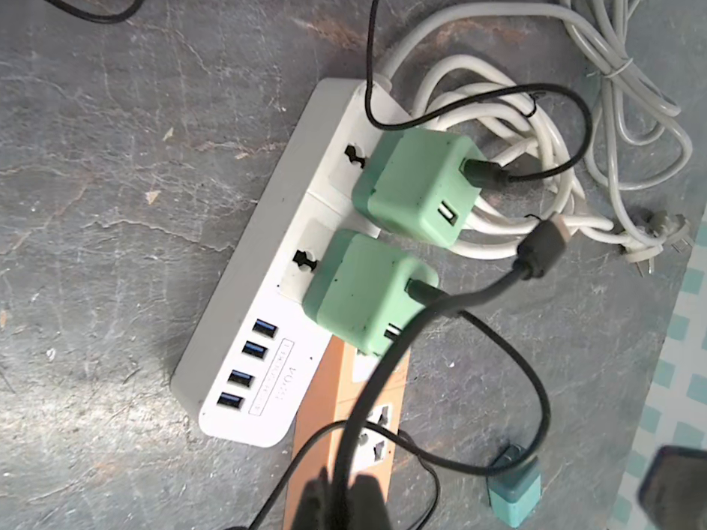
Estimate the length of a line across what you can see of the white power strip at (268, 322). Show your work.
Actual size: about 14.2 cm
Opposite edges: (214, 435), (366, 120)
Apparent size = sqrt((366 - 214)^2 + (435 - 120)^2) = 350 px
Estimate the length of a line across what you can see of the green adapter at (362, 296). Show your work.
Actual size: about 4.0 cm
Opposite edges: (339, 336), (393, 246)
Apparent size = sqrt((393 - 339)^2 + (336 - 246)^2) = 105 px
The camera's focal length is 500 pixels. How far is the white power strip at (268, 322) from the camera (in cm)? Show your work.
Distance from the camera = focal length * actual size / apparent size = 500 * 14.2 / 350 = 20.3 cm
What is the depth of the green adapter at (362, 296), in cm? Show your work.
Distance from the camera = focal length * actual size / apparent size = 500 * 4.0 / 105 = 19.0 cm
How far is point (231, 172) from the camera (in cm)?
22.2
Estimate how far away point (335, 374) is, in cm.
24.8
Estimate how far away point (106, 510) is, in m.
0.217
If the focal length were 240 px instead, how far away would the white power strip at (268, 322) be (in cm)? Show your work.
Distance from the camera = focal length * actual size / apparent size = 240 * 14.2 / 350 = 9.7 cm
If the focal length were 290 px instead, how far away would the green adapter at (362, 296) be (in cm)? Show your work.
Distance from the camera = focal length * actual size / apparent size = 290 * 4.0 / 105 = 11.0 cm
